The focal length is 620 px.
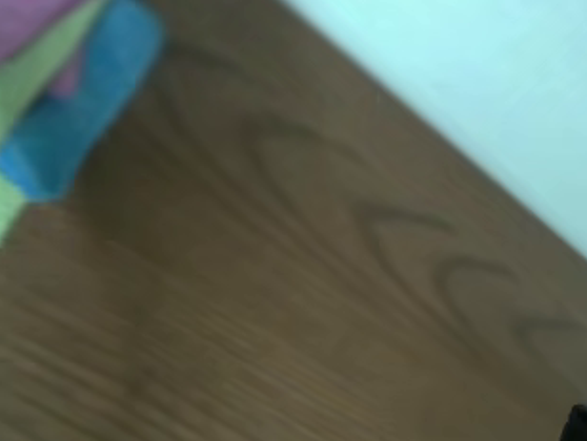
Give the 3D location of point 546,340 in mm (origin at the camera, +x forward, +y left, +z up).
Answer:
(584, -232, -111)

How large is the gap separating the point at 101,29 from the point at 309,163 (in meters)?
0.18

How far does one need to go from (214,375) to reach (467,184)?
0.29 metres

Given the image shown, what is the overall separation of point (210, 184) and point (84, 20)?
157mm

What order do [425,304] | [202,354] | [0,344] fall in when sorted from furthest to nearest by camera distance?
[425,304], [202,354], [0,344]

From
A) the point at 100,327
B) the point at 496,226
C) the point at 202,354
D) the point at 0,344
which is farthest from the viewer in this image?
the point at 496,226

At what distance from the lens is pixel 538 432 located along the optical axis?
1.849 feet

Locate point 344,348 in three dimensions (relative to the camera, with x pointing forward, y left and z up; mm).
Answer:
(448, -35, -92)

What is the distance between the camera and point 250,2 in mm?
434

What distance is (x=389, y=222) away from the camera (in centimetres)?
48.7

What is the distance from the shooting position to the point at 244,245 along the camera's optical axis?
0.41 m

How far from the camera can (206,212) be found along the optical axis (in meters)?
0.40

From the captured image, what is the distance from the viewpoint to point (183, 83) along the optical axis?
1.300ft

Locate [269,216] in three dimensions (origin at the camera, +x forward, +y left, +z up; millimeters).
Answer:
(424, 17, 3)

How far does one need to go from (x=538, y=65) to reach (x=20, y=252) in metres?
0.38

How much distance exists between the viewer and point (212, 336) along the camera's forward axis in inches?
15.32

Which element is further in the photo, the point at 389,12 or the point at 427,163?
the point at 427,163

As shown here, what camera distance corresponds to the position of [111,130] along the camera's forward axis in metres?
0.36

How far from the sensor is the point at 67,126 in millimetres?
303

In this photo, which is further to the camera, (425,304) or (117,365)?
(425,304)

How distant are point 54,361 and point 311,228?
195 mm

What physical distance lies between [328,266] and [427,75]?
17.6 centimetres

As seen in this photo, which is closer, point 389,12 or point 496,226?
point 389,12
